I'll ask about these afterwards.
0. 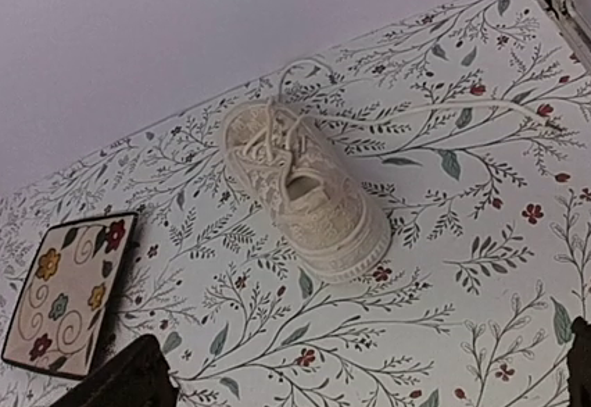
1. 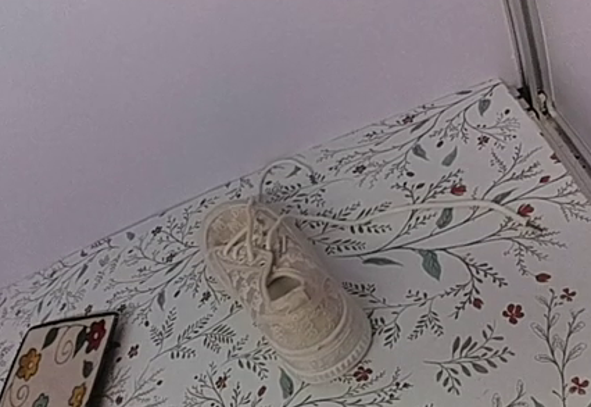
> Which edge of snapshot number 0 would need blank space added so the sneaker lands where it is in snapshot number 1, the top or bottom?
top
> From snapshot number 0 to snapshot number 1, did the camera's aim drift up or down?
up
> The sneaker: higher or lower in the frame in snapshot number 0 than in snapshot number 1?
higher
